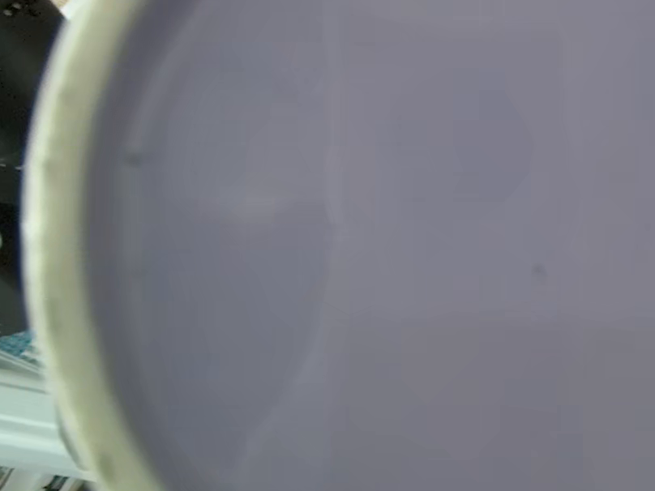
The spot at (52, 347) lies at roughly 69 millimeters from the camera.
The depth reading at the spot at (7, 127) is 240 millimeters.
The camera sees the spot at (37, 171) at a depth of 69 millimeters.
